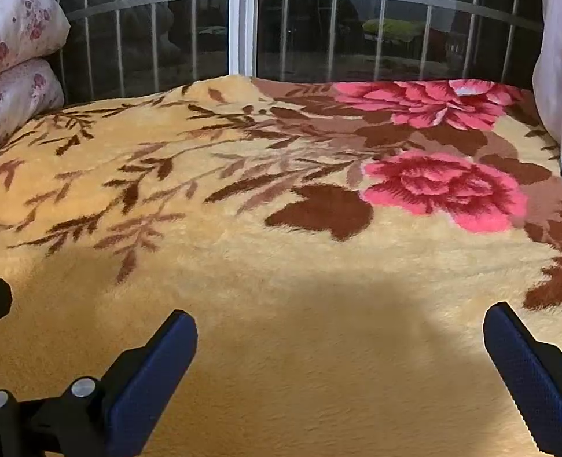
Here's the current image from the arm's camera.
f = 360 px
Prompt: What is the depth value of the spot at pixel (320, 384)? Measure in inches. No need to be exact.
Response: 7 in

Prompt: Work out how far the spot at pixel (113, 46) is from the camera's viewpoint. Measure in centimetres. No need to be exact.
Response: 77 cm

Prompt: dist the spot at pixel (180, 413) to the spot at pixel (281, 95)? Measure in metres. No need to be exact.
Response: 0.60 m

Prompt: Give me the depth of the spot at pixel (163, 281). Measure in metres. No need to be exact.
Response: 0.25 m

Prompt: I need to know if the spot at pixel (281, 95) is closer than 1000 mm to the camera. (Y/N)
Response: Y

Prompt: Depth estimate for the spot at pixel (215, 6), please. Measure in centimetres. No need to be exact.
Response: 70 cm

